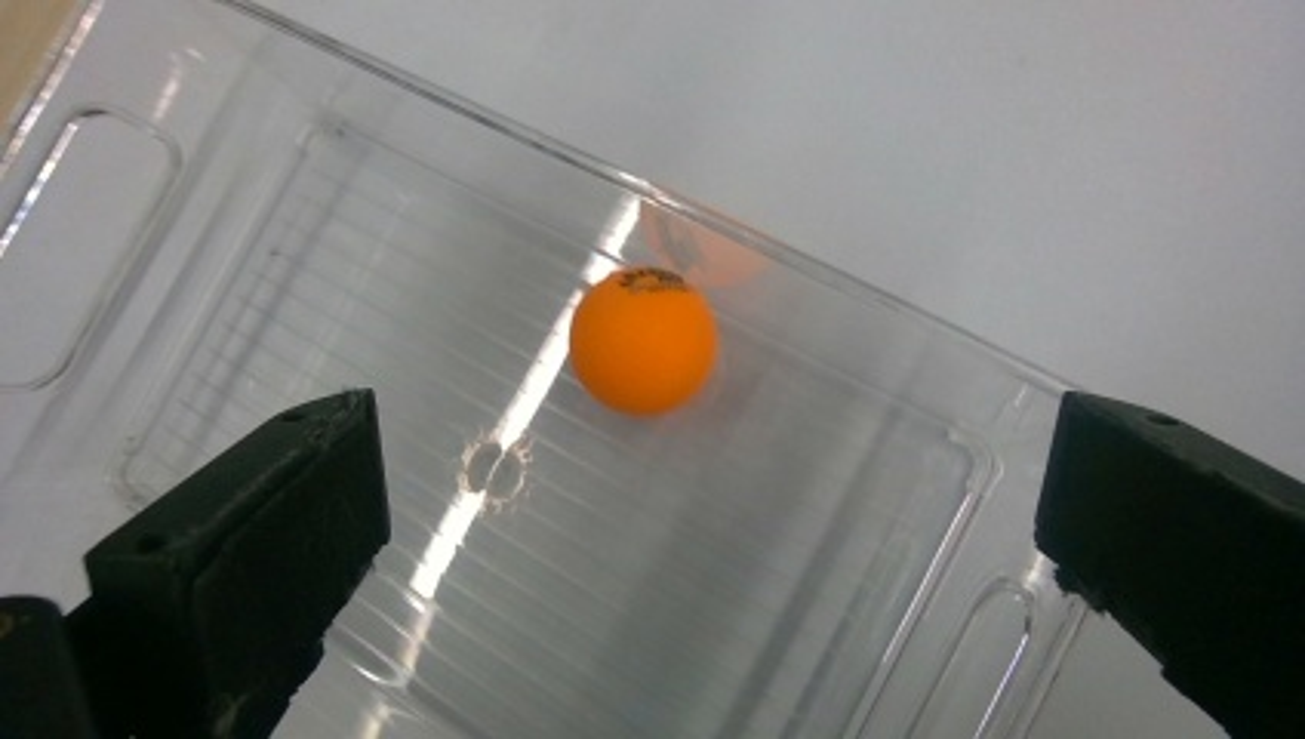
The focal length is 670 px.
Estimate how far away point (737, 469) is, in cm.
20.0
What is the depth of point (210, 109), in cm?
25.3
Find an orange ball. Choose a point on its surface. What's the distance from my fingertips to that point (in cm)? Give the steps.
Where the fingertips would meet: pixel (709, 414), depth ≈ 11.4 cm
Orange ball: pixel (641, 324), depth ≈ 16.9 cm
Forward = object depth - fingertip depth = 16.9 - 11.4 = 5.5 cm
Right of the fingertips ≈ -1.2 cm
Down from the fingertips ≈ -1.9 cm
Straight-line distance = sqrt(forward^2 + right^2 + down^2) = sqrt(5.5^2 + (-1.2)^2 + (-1.9)^2) = 5.9 cm
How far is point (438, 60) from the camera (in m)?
0.238
